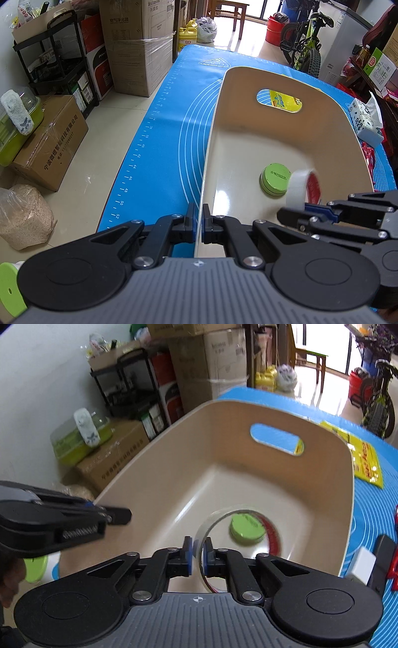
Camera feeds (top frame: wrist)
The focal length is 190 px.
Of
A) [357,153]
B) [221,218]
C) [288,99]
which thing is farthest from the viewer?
[288,99]

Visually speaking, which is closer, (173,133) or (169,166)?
(169,166)

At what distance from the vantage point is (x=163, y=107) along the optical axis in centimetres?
34.2

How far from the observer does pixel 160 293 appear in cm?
4.4

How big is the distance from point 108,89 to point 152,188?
1009 mm

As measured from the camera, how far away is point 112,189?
0.24 metres

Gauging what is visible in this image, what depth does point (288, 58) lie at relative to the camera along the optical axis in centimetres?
139.2

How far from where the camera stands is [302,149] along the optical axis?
308 mm

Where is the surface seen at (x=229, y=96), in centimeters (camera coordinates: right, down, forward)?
(4.4, -10.1, 26.6)

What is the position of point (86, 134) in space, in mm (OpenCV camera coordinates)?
(-588, -147, 827)

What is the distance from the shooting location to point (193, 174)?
27.1 cm

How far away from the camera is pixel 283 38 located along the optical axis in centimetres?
130.1

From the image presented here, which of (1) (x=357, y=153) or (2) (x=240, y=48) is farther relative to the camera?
(2) (x=240, y=48)

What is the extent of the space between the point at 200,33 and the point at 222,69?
1313mm

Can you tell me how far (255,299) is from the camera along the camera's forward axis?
0.134 feet

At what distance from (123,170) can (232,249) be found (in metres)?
0.23

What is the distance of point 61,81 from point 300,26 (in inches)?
63.19

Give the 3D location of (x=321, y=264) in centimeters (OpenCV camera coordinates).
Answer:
(4.4, 3.7, 4.9)

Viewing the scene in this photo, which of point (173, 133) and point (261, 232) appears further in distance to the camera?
point (173, 133)

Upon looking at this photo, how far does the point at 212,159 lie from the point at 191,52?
37.0 cm

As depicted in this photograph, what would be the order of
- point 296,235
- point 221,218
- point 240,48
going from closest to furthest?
point 296,235
point 221,218
point 240,48

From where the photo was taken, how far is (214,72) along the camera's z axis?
1.377 feet

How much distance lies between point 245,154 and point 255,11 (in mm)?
3140
